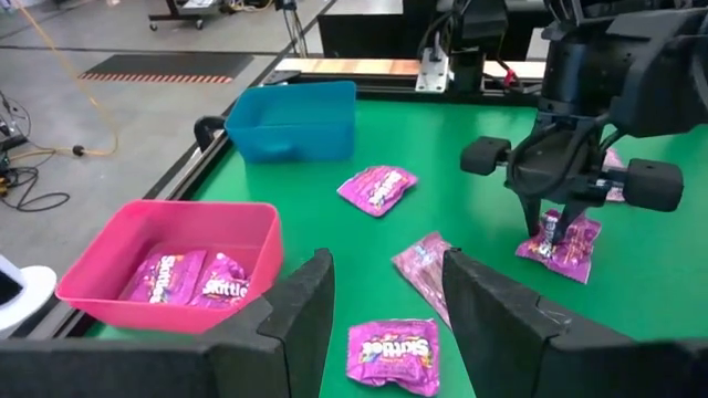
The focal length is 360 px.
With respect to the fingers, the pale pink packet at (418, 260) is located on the right.
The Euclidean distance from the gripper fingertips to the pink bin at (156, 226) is 0.391 m.
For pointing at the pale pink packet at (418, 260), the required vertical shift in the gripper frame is down.
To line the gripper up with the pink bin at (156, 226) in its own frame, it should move 0.245 m left and 0.112 m down.
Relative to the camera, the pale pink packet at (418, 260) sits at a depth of 0.385 m.
